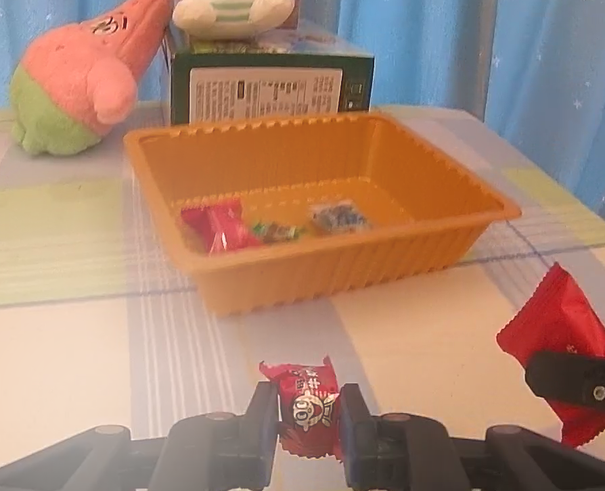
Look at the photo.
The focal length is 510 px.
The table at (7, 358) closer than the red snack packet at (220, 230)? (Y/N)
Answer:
Y
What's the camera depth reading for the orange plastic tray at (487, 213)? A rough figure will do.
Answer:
0.37 m
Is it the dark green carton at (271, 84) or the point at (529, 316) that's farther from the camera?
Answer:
The dark green carton at (271, 84)
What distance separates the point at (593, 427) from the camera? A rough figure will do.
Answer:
0.16 m
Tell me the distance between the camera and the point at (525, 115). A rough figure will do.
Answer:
0.90 m
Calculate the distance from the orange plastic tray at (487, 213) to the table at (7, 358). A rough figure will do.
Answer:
0.36 m
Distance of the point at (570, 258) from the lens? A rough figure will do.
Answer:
0.46 m
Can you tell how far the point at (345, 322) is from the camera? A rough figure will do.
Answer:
0.36 m
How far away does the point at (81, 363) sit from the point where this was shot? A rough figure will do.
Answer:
0.30 m
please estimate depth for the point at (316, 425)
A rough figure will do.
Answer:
0.14 m
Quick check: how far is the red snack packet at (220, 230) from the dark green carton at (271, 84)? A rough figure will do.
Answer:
0.18 m
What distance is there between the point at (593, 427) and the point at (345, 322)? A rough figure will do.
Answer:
0.21 m
